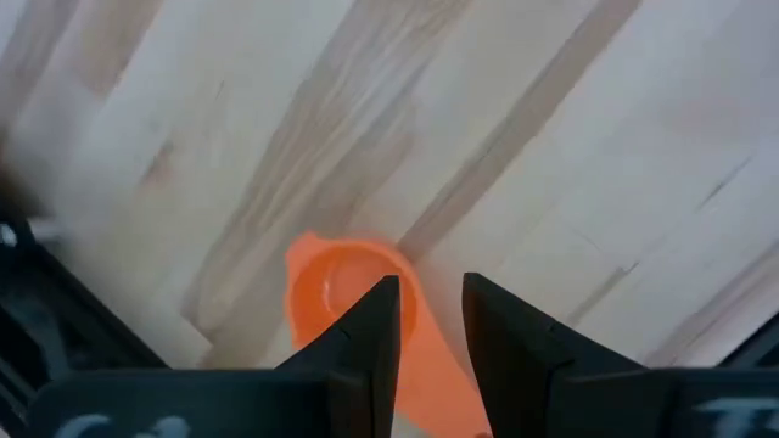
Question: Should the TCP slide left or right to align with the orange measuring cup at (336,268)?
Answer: left

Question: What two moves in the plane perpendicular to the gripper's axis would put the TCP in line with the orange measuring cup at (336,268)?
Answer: 4.1 centimetres to the left, 4.1 centimetres down

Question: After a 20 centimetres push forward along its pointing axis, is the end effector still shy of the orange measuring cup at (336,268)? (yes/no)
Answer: no

